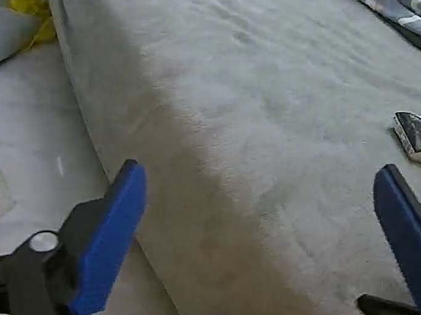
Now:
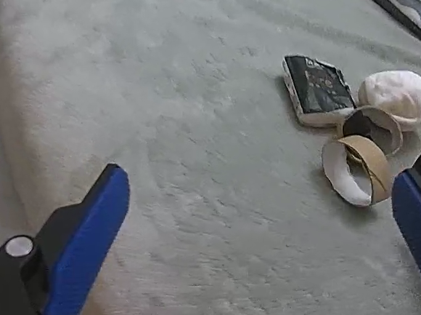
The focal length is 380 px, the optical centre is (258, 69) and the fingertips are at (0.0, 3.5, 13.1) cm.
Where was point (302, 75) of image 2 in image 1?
[410, 126]
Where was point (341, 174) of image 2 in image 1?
out of view
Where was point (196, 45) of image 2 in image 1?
[329, 104]
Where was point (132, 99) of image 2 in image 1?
[295, 143]
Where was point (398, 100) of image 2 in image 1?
out of view
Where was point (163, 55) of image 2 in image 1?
[308, 111]
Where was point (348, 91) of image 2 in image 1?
out of view
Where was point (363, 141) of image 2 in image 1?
out of view
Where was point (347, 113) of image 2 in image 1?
out of view
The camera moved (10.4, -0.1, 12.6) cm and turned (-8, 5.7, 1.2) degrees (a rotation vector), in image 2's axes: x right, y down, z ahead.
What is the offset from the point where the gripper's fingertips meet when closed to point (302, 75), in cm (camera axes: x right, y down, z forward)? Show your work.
Same point in image 1: (410, 126)
Lens distortion: too large to triangulate
Depth by eye ≈ 32.9 cm
Right of the camera = (x - centre x) × depth / focal length = (302 - 258) × 32.9 / 380 = 3.8 cm
Down from the camera = (y - centre y) × depth / focal length = (75 - 69) × 32.9 / 380 = 0.5 cm
Offset = (right, down, depth) - fingertips = (3.8, 0.5, 32.9) - (0.0, 3.5, 13.1) = (3.8, -3.0, 19.8) cm
Between the fingers? no
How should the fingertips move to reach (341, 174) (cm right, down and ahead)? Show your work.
Same point in image 1: out of view, so can't triangulate
Depth by eye ≈ 27.0 cm
Right of the camera ≈ 6.2 cm
Down from the camera ≈ 7.8 cm
Offset = (right, down, depth) - fingertips = (6.2, 7.8, 27.0) - (0.0, 3.5, 13.1) = (6.2, 4.3, 13.9) cm
Between the fingers? no
